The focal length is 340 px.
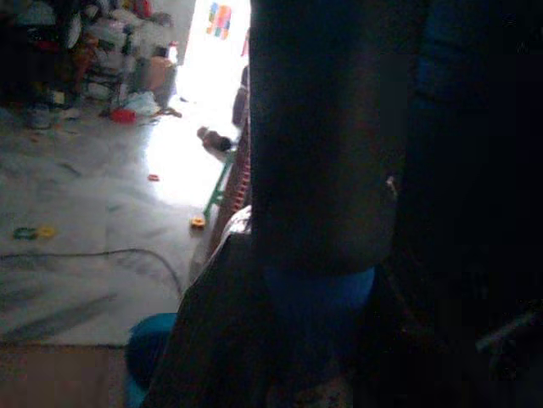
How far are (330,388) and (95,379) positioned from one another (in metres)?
1.072

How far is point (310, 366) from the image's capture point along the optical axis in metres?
0.069

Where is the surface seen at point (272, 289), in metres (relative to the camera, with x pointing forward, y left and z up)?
(0.065, 0.000, -0.017)

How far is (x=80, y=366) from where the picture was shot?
93.8cm

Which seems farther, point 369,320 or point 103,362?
point 103,362

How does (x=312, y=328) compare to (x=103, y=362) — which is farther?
(x=103, y=362)

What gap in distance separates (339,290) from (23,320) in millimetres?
1234

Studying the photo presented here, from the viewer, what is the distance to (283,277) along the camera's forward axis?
0.064m

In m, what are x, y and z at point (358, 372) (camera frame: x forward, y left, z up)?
(0.067, -0.017, -0.034)

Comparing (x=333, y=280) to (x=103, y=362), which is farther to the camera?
(x=103, y=362)

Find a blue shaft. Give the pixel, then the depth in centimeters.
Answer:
(318,306), 6.5 centimeters

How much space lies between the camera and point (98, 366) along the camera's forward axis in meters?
0.952

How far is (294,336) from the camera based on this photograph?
67 mm

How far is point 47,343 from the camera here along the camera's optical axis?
96.4 cm

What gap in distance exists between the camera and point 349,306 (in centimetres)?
6.5

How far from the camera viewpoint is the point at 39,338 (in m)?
0.969

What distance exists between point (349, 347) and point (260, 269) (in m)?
0.024

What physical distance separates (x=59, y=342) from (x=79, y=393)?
6.66 inches
